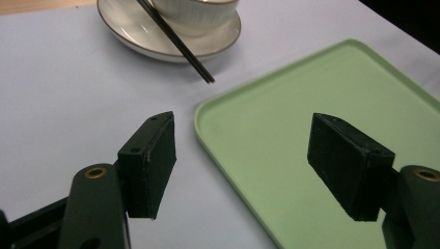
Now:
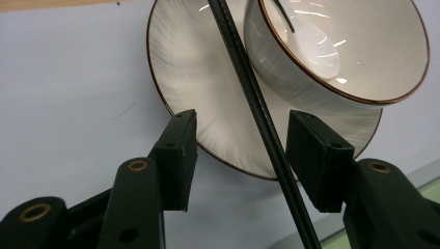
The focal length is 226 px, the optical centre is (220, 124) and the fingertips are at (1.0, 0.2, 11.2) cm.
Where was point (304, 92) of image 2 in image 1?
[193, 13]
